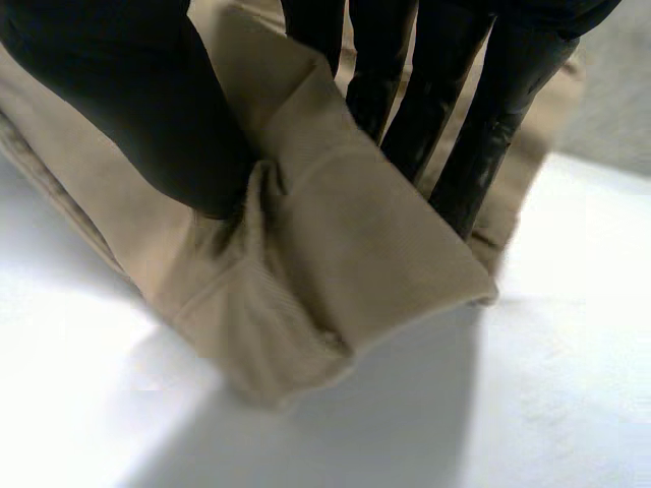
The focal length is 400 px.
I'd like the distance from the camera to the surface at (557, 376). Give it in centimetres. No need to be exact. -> 14
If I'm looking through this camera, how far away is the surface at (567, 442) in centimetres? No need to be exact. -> 12
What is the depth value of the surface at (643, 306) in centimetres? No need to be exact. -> 20
